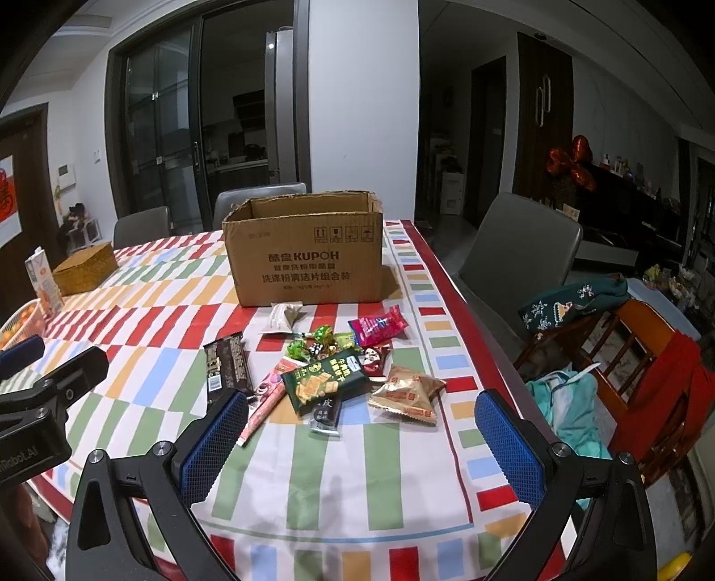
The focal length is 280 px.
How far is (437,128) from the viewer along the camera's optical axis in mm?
3314

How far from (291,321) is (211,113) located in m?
3.97

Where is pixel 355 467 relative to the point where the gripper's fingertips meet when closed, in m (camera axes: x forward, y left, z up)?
(0.094, 0.007, -0.110)

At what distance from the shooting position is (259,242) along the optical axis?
0.36m

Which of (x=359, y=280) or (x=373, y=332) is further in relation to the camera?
(x=359, y=280)

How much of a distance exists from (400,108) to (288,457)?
157.3 centimetres

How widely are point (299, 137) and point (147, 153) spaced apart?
1.18 meters

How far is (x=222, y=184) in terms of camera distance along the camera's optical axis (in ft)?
10.15

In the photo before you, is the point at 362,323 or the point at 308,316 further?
the point at 308,316

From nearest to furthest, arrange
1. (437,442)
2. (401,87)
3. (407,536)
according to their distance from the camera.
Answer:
(407,536), (437,442), (401,87)

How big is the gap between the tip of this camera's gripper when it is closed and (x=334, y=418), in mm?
151

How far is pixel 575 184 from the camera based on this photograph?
5.800 feet

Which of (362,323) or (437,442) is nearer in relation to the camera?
(437,442)

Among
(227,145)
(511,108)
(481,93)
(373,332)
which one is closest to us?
(373,332)

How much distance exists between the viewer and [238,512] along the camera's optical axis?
0.574 feet

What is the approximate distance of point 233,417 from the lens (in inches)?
3.67

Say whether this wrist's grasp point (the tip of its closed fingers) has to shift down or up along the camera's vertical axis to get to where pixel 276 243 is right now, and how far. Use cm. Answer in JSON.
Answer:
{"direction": "up", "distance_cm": 12.7}

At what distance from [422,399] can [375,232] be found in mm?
228

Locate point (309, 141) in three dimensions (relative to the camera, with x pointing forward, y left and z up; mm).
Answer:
(1284, 283, 908)

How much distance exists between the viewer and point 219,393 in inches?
10.47

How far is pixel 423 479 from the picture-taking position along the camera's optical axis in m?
0.21

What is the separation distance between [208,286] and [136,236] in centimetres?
71.8

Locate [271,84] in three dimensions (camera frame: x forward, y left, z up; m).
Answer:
(1.239, 0.569, 1.405)

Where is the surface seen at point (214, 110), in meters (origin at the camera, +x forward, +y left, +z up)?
(2.602, 1.985, 2.669)

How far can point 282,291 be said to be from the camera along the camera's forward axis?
417 millimetres

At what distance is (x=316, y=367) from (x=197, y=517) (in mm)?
207

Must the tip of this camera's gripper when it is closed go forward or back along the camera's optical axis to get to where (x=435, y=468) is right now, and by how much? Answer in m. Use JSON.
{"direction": "forward", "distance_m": 0.089}
